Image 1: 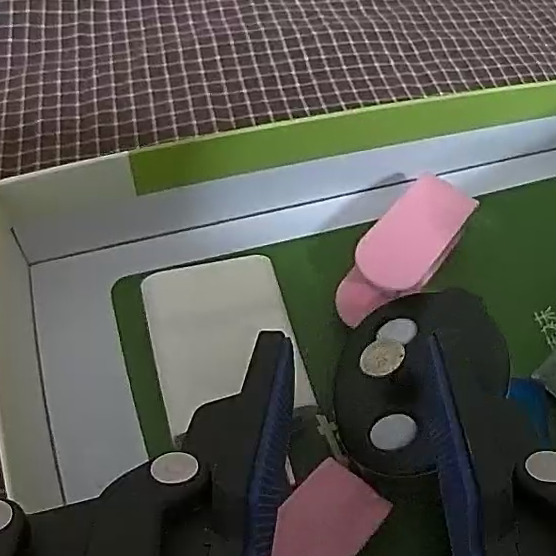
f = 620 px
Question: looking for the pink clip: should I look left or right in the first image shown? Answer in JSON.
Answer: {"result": "right"}

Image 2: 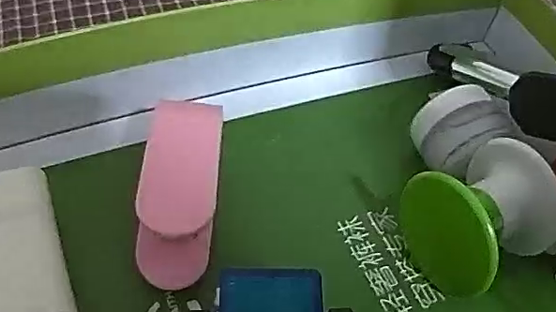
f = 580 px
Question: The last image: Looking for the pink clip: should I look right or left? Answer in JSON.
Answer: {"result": "left"}

